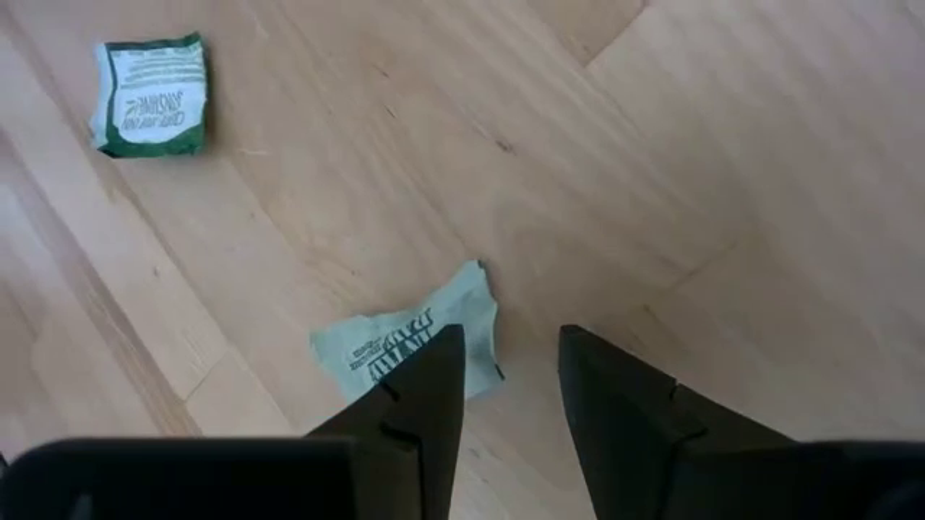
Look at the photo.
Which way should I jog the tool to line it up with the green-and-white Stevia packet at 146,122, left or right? left
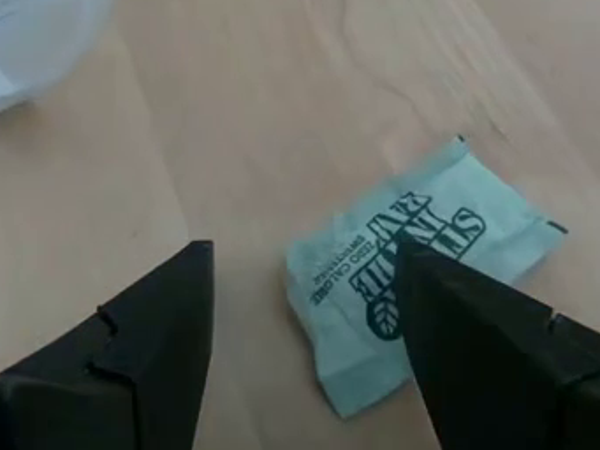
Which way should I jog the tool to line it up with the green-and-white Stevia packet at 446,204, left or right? right
